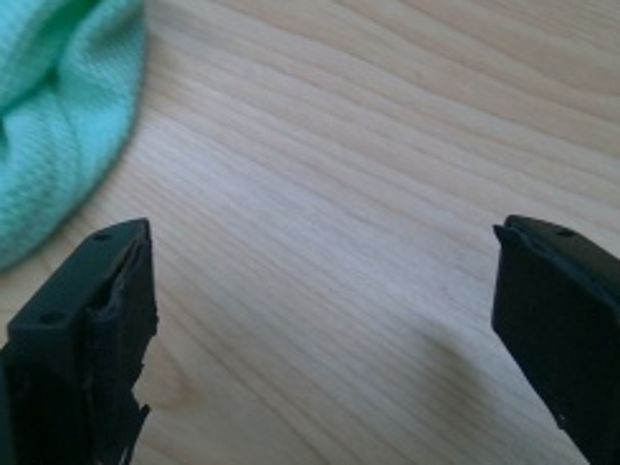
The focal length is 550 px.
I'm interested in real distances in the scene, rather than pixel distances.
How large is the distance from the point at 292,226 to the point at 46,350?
7.4 cm

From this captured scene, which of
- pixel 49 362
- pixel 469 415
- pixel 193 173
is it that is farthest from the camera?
pixel 193 173

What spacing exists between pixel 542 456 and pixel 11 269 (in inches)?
4.71

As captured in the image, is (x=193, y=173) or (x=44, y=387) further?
(x=193, y=173)

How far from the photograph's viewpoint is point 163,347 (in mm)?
116

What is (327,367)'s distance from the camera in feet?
0.380

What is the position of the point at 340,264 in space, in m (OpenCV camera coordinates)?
(0.007, 0.007, 0.127)

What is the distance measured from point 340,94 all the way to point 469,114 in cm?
3.5

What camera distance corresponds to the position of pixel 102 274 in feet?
0.244

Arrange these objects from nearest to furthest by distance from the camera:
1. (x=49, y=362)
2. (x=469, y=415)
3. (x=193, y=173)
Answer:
1. (x=49, y=362)
2. (x=469, y=415)
3. (x=193, y=173)

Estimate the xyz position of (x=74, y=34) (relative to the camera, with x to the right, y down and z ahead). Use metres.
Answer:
(-0.059, -0.050, 0.133)

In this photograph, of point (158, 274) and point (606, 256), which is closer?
point (606, 256)

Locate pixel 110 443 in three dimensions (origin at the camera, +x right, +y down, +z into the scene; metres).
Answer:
(-0.026, 0.028, 0.071)

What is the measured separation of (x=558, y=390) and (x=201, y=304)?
0.072 meters

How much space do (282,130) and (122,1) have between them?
2.03 inches

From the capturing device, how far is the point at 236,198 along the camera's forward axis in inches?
5.25

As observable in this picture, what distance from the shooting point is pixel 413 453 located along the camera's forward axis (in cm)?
10.9

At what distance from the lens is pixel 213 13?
16.2 centimetres

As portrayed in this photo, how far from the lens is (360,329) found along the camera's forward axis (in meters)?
0.120

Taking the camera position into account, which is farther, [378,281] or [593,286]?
[378,281]

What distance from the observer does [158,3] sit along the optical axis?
0.164 m

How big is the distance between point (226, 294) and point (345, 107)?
61 millimetres

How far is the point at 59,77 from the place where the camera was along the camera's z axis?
0.448ft
